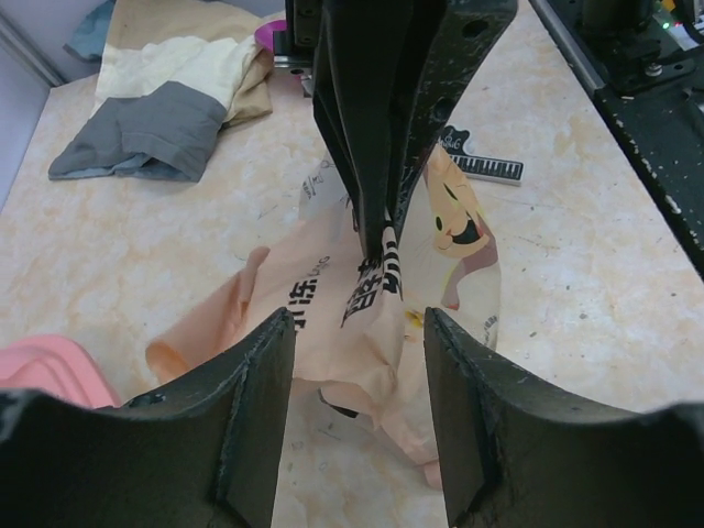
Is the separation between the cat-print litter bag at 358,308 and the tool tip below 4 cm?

yes

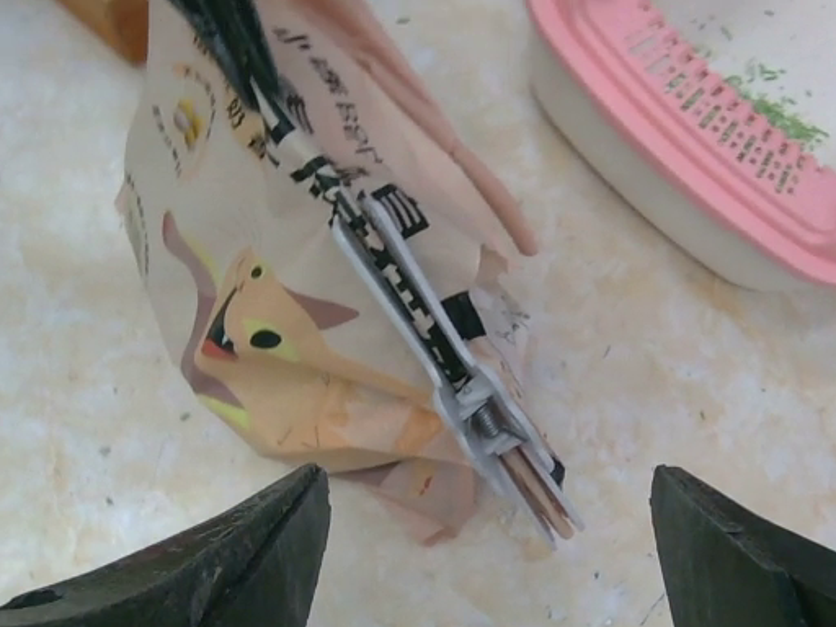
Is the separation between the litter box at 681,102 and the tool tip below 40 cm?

yes

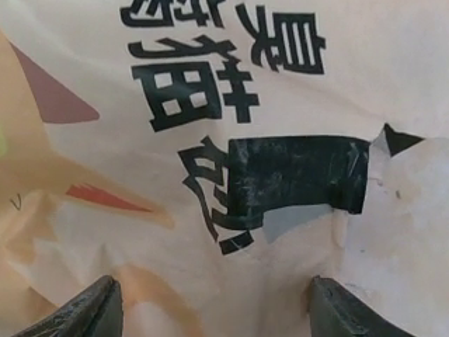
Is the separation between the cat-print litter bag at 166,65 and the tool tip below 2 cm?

no

